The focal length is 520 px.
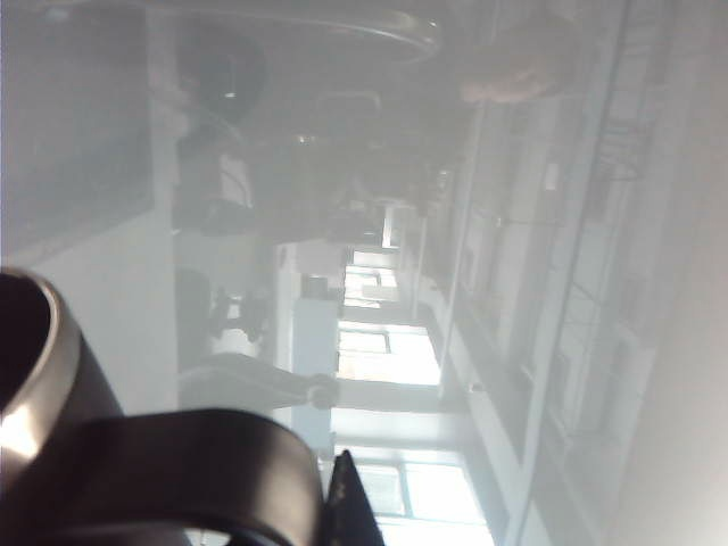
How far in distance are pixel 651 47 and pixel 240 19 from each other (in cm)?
25.1

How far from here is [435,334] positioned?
14.71 inches

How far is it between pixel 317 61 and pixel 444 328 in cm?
19.6

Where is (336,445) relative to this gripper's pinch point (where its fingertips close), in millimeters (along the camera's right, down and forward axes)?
(-18, 97, 303)

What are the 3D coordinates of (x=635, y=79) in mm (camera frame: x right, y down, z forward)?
(167, -121, 327)

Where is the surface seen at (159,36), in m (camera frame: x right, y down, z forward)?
(-0.123, -0.137, 0.303)

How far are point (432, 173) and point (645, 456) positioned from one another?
0.290 meters

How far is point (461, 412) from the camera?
39.3 cm

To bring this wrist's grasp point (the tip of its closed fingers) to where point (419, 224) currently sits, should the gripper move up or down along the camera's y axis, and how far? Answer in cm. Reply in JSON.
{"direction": "up", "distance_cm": 6.9}

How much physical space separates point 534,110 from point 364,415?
0.805 ft

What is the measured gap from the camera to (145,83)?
31.2cm

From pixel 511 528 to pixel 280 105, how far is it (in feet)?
1.234

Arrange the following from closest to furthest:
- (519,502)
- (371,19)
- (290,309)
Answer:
(371,19) < (290,309) < (519,502)

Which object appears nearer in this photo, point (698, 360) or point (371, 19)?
point (371, 19)

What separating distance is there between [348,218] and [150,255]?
134mm

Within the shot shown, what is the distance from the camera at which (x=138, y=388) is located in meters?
0.377

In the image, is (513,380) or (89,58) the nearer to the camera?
(89,58)

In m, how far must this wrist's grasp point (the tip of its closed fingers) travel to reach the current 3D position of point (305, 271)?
0.263

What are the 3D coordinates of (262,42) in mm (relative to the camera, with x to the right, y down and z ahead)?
(-64, -135, 306)

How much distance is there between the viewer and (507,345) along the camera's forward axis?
380mm

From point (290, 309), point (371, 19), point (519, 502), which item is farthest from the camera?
point (519, 502)

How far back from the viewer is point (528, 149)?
33.6cm

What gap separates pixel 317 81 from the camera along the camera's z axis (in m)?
0.314

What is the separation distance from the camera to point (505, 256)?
35.8cm

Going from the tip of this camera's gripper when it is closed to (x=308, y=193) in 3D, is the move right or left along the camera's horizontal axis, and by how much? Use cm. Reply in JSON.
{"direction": "left", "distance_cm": 3.1}

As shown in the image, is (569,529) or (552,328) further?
(569,529)

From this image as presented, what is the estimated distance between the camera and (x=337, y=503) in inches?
3.22
